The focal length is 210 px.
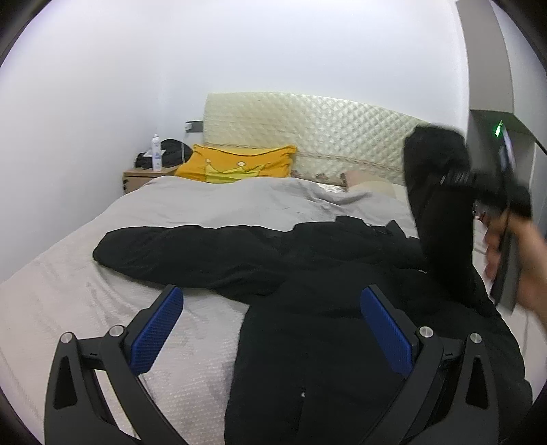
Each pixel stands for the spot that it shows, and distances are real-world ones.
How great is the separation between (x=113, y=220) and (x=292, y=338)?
65.9 cm

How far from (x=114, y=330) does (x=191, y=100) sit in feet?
5.036

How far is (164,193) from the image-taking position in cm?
74.2

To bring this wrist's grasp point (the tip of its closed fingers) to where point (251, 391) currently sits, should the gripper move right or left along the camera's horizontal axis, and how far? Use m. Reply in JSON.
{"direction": "left", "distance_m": 0.021}

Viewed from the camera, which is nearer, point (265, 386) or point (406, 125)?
point (265, 386)

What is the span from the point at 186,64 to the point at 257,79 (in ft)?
1.901

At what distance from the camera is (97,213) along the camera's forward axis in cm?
93.4

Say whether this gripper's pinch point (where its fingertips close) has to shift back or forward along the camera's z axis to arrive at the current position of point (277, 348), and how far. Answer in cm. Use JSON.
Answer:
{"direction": "forward", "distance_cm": 10.3}

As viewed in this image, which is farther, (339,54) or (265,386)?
(339,54)

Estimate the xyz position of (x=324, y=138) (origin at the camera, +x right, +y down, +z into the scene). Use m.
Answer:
(0.298, -0.485, 1.072)

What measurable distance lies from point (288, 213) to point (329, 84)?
3.007 feet

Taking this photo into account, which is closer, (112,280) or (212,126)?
(112,280)

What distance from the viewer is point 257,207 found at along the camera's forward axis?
2.055ft

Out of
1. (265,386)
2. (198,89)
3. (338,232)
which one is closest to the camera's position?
(265,386)

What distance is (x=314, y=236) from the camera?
46.1 centimetres

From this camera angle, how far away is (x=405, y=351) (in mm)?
57

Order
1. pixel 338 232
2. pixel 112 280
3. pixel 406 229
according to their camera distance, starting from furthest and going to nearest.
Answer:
pixel 406 229 > pixel 338 232 > pixel 112 280

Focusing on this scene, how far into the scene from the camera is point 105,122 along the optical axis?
81.2 centimetres

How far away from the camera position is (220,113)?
112.7 cm

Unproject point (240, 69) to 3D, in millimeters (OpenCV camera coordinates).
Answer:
(-197, -982, 1048)

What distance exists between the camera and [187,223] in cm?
56.6

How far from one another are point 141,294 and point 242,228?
251 millimetres

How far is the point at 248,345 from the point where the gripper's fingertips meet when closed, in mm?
158

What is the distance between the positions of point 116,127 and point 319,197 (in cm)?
123.5

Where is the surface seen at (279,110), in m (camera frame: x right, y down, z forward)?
(0.045, -0.647, 1.058)

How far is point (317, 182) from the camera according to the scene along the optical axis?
3.825 feet

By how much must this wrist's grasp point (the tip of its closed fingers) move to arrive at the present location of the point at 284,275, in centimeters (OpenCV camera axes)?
(2.3, 5.2, 22.9)
